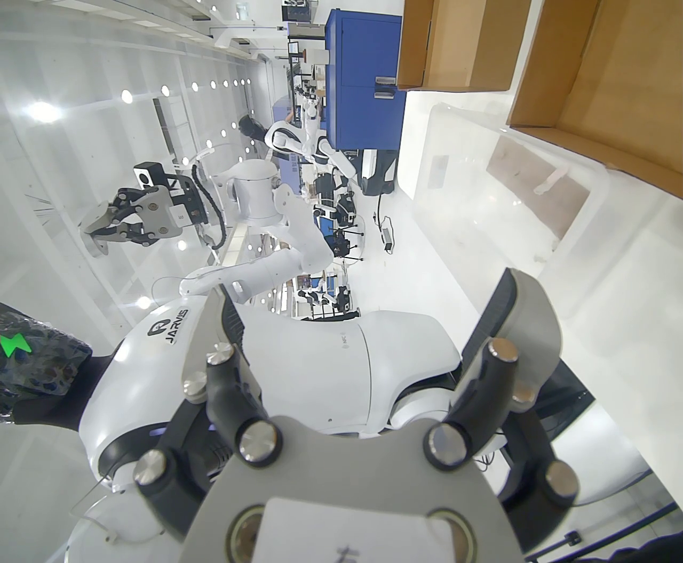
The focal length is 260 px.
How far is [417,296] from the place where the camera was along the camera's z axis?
2215 mm

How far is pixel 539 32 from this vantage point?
9.11 inches

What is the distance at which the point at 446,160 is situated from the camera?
17.63 inches

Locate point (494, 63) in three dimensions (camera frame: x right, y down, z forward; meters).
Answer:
(0.190, -0.281, 0.334)

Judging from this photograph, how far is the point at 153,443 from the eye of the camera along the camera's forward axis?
302 mm

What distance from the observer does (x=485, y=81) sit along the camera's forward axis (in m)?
0.346

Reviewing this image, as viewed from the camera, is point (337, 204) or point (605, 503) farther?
point (337, 204)

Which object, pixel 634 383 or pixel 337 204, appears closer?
pixel 634 383

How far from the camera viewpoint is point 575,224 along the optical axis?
8.17 inches

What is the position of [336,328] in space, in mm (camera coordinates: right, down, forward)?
(-31, 120, 523)

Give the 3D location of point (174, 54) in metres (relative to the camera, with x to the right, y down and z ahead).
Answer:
(-3.838, -4.588, 4.913)

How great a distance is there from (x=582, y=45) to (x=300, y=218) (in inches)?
17.49

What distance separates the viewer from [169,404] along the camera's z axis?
31.1 centimetres

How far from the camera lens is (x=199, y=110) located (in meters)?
5.812

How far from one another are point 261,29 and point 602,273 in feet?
26.541

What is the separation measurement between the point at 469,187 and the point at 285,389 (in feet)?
1.556

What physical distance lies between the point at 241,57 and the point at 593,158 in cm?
928.5

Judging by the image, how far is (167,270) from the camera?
487.7 cm

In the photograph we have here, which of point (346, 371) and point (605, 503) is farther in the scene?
point (605, 503)

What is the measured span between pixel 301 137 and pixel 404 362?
74.74 inches

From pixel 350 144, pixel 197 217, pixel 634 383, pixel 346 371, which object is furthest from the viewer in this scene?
pixel 350 144

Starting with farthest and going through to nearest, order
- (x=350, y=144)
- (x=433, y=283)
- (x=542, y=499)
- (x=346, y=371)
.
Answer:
(x=433, y=283) → (x=350, y=144) → (x=346, y=371) → (x=542, y=499)

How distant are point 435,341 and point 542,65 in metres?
0.453
